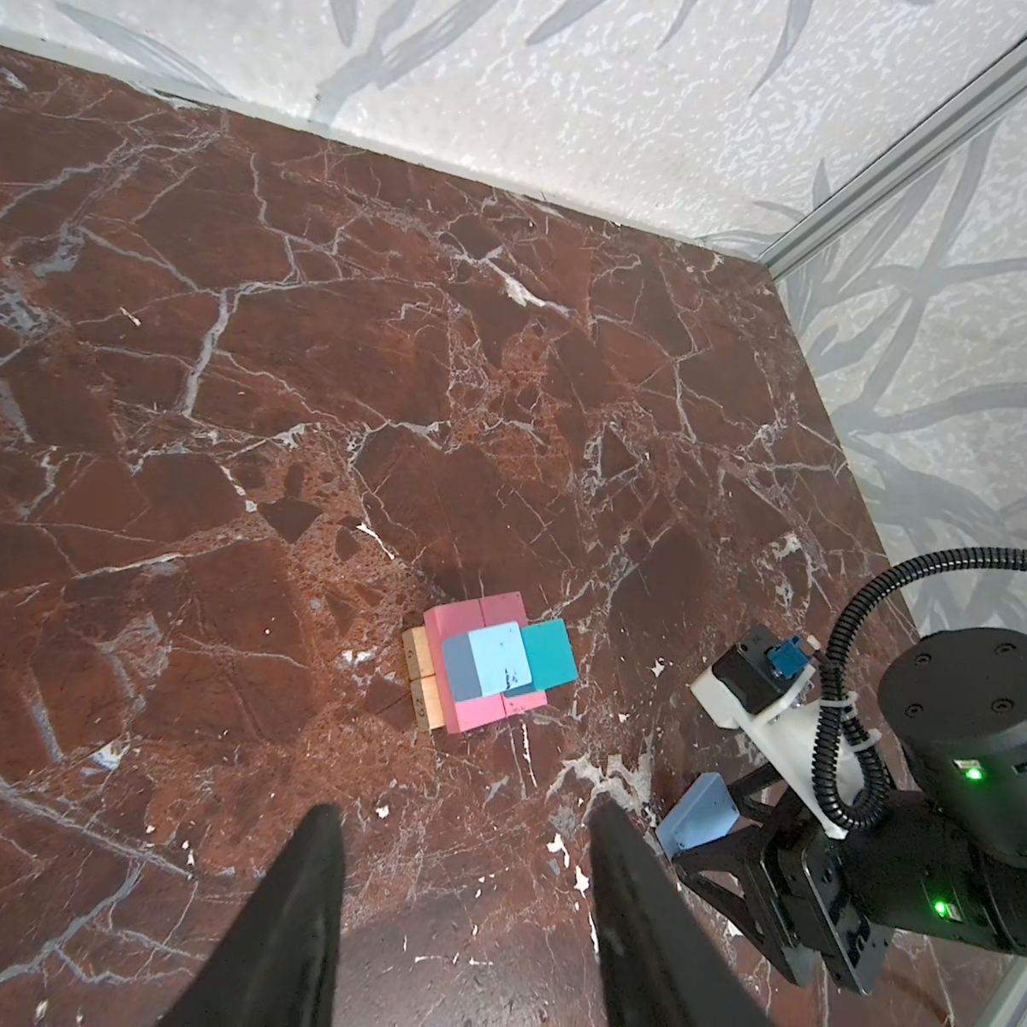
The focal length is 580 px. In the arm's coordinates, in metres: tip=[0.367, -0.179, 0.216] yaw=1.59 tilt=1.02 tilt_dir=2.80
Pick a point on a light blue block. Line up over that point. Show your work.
Light blue block: pixel (703, 818)
Where the gripper would land: (239, 827)
Offset right in the image ≈ 0.277 m
Offset up in the image ≈ 0.000 m
Image right, in the arm's axes = (cos(yaw), sin(yaw)) = (cos(1.59), sin(1.59)) = (-0.019, 1.000)
Image up, in the arm's axes = (-sin(yaw), cos(yaw)) = (-1.000, -0.019)
Move = offset right * image right + offset up * image up = 0.277 * (-0.019, 1.000) + 0.000 * (-1.000, -0.019) = (-0.005, 0.277) m
Goal = tip + move = (0.367, -0.179) + (-0.005, 0.277) = (0.362, 0.098) m
Length of the move = sqrt((-0.005)^2 + 0.277^2) = 0.277 m
Lined up before moving (within 0.02 m)? 0.277 >= 0.02, so no
